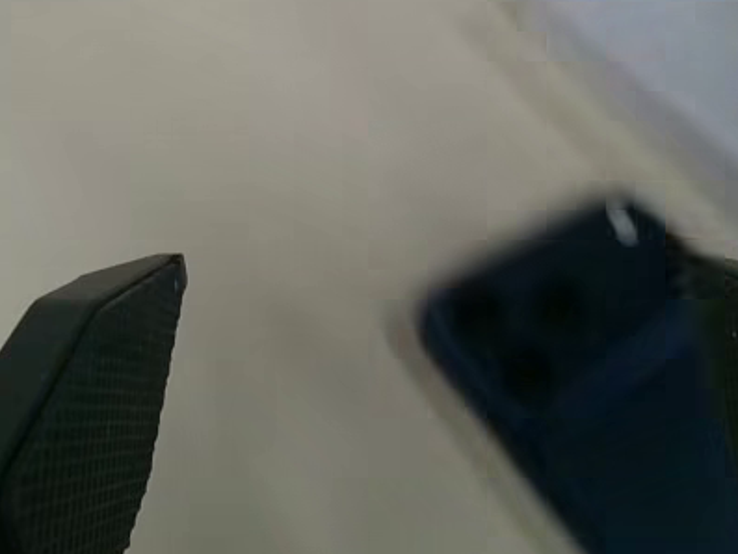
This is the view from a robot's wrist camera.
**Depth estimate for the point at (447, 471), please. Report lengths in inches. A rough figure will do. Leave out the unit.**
6

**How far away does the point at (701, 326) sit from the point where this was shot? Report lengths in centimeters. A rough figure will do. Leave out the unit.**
10

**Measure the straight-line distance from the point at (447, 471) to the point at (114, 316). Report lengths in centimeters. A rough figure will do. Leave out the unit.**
10

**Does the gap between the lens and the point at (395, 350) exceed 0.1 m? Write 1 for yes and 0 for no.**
1

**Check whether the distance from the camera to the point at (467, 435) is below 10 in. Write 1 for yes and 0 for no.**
1

